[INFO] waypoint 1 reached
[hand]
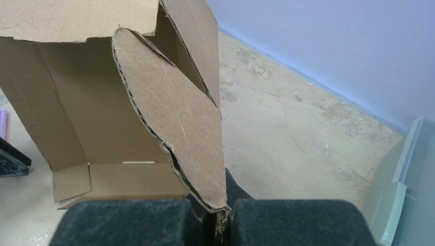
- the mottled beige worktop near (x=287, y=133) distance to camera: 47.2 cm
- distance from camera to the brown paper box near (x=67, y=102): 33.1 cm
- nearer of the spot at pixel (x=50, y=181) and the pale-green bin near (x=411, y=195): the pale-green bin near (x=411, y=195)
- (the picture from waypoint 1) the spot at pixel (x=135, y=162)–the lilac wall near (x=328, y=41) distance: 50.2 cm
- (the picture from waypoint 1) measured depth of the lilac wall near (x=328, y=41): 51.8 cm
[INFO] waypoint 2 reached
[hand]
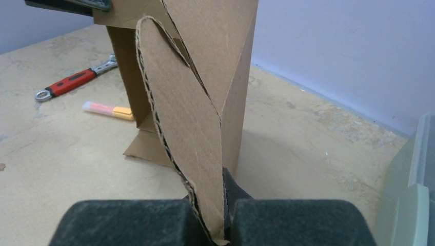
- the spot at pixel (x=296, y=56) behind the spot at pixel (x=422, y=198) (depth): 33.3 cm
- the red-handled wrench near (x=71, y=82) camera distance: 51.0 cm
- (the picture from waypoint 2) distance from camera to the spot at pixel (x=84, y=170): 37.6 cm
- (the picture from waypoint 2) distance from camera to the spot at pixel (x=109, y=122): 44.9 cm
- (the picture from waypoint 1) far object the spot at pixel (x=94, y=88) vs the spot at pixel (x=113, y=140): the spot at pixel (x=113, y=140)
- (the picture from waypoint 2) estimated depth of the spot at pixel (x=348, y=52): 46.5 cm
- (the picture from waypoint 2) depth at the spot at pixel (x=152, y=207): 3.4 cm
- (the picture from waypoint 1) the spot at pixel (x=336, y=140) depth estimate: 46.4 cm
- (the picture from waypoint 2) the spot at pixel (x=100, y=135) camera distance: 42.7 cm
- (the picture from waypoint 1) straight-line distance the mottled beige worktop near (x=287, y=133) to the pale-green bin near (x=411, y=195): 23.0 cm
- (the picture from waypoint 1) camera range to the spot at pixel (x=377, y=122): 49.8 cm
